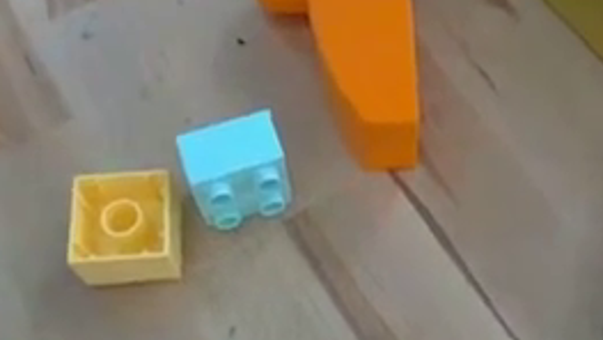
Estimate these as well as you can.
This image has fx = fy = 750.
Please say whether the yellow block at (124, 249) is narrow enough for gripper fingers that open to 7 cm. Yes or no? yes
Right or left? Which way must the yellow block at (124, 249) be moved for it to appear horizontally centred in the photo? right
